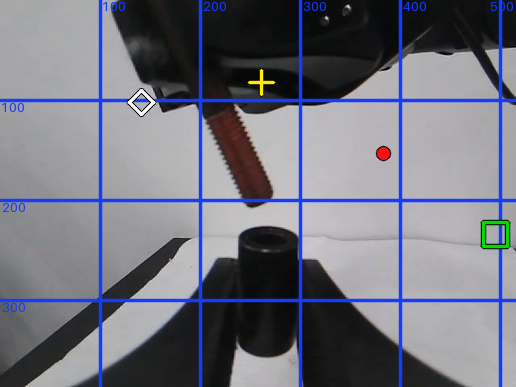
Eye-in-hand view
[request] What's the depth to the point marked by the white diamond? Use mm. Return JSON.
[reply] {"estimate_mm": 743}
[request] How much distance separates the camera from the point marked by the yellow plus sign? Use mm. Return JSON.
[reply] {"estimate_mm": 135}
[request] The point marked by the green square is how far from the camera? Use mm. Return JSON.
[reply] {"estimate_mm": 641}
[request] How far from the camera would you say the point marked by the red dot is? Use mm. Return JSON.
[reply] {"estimate_mm": 644}
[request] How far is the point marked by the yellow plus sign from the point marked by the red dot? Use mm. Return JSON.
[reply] {"estimate_mm": 547}
